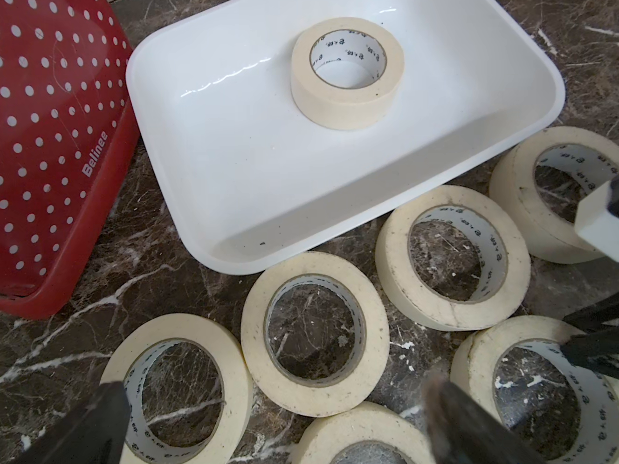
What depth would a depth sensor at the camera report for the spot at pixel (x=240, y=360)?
241 millimetres
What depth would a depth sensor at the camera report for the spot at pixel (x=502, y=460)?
71 millimetres
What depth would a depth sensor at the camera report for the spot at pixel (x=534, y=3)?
422 millimetres
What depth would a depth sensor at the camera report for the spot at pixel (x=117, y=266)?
289 millimetres
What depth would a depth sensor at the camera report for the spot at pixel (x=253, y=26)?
326 millimetres
